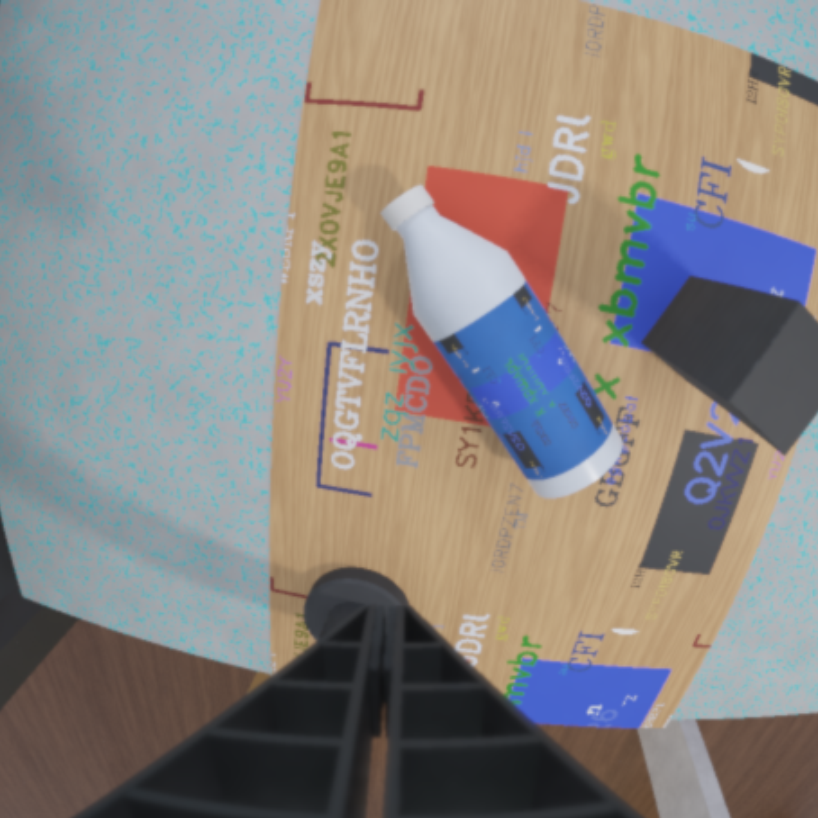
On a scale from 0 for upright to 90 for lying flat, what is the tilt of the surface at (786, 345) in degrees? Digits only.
89

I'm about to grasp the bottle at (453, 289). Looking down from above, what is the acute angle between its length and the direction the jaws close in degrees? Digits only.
55

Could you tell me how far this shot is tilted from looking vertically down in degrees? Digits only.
19

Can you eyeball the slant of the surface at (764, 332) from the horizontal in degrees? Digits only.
89

